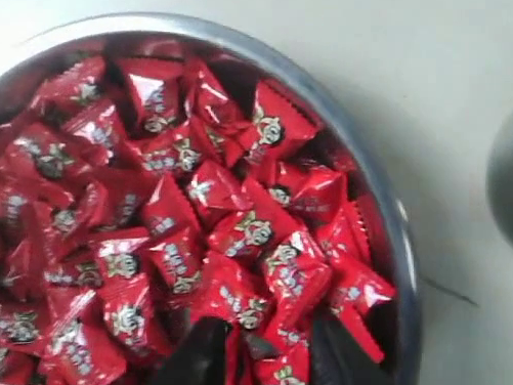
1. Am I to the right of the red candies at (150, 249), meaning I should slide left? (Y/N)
Y
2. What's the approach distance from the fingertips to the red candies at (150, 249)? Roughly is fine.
~4in
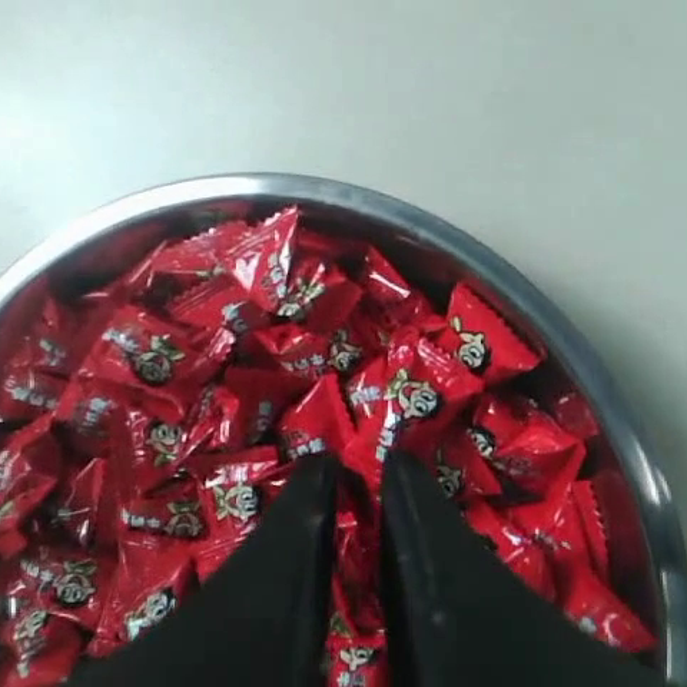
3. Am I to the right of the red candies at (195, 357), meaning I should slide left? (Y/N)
Y
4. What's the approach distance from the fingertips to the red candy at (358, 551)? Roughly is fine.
~3in
